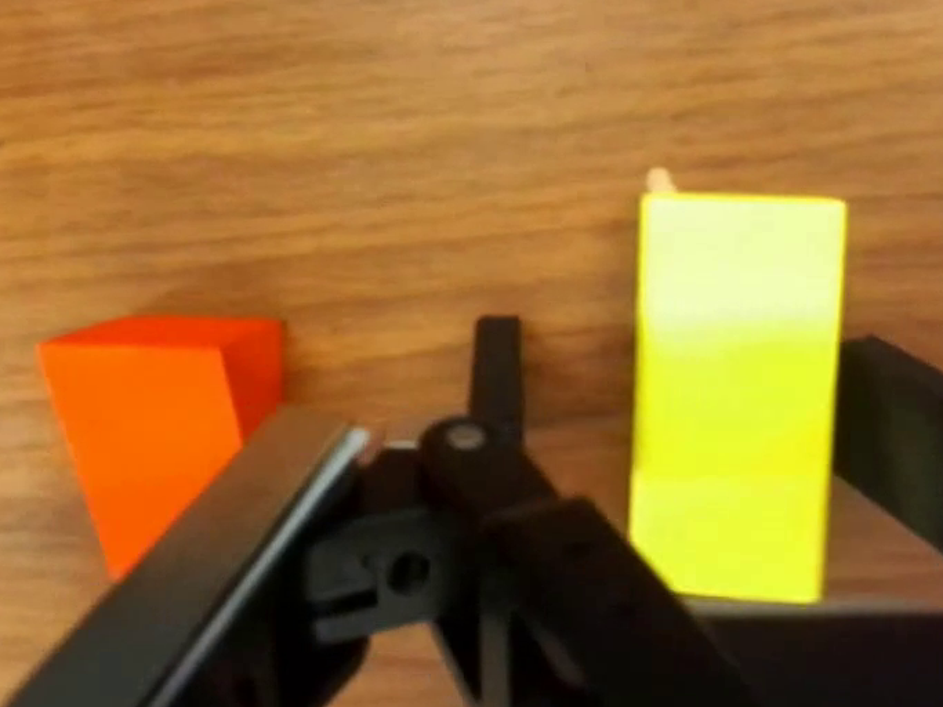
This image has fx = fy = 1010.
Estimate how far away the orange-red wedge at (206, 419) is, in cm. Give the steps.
True size ≈ 3.5 cm
Edge pixels: (71, 463), (283, 395)
Size in pixels = √((283 − 71)² + (463 − 395)²) = 223 px
Depth = focal length × true size / size in pixels = 1010 × 3.5 / 223 = 15.9 cm
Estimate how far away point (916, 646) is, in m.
0.087
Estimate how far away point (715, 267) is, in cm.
14.3
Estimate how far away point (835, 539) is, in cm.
16.3
